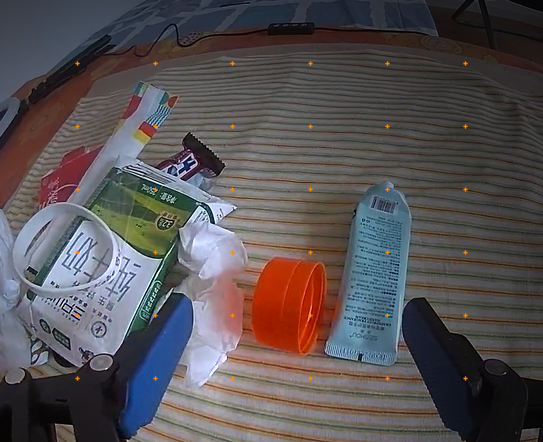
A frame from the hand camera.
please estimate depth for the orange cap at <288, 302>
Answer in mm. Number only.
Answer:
143
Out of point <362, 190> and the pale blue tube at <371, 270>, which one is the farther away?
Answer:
point <362, 190>
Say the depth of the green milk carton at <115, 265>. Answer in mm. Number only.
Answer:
166
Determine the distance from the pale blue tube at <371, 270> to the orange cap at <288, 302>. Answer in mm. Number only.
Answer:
56
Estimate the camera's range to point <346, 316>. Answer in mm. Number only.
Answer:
165
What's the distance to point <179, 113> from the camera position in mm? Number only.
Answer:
308
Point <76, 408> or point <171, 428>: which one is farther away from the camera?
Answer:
point <171, 428>
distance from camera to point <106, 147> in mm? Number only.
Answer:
247
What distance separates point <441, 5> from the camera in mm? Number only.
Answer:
1206
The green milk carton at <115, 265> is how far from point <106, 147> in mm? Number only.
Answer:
129
